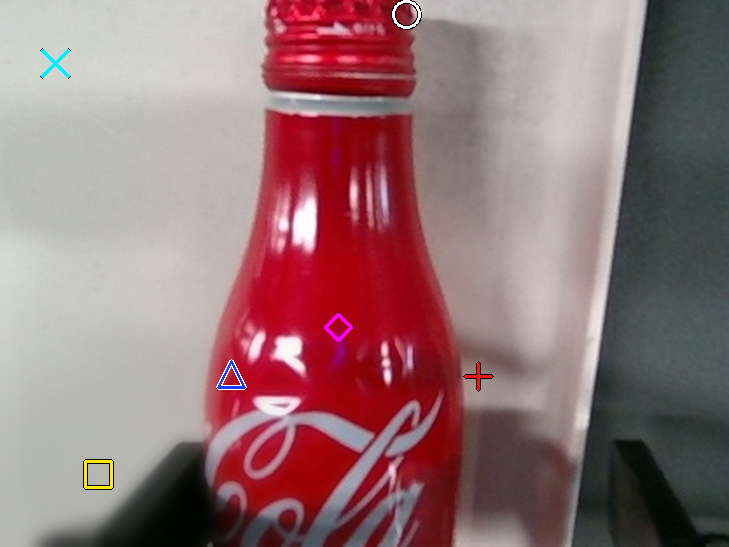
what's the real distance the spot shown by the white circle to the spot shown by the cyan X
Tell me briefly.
Approximately 4.1 inches.
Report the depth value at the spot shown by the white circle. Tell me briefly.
Estimated at 4.8 inches.
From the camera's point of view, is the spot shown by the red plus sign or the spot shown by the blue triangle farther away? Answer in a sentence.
That's the spot shown by the red plus sign.
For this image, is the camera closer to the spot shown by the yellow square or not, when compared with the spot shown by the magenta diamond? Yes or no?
no
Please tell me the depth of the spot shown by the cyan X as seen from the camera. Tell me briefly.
Around 7.0 inches.
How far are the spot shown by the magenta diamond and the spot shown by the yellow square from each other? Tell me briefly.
Approximately 4.7 inches.
